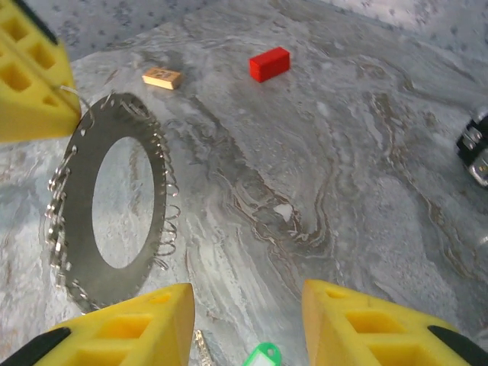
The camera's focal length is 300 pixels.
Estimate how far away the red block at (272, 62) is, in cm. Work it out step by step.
True size ≈ 6.5 cm
Edges: (250, 72), (289, 56)
Size in pixels = √((289 − 250)² + (72 − 56)²) = 42 px
Depth = focal length × true size ÷ size in pixels = 300 × 6.5 ÷ 42 = 46.4 cm
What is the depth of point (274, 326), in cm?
24.9
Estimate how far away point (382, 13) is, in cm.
56.4
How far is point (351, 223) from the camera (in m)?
0.302
